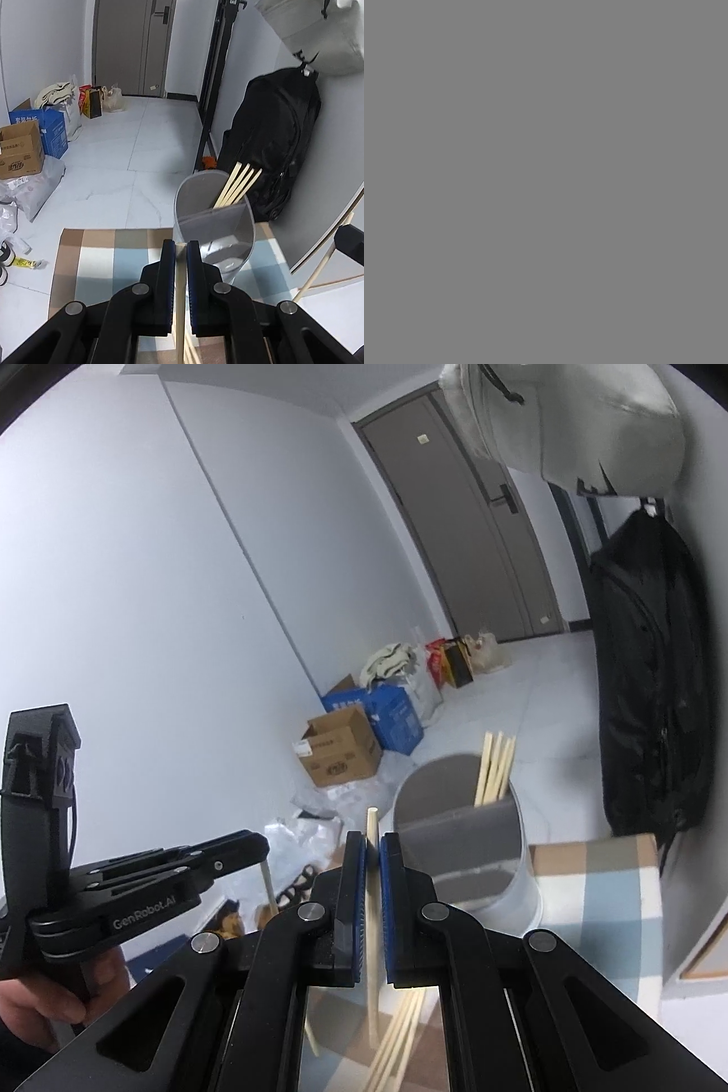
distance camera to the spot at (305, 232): 456 millimeters
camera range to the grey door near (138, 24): 1797 millimeters
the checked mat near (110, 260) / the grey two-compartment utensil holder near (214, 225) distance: 198 millimeters
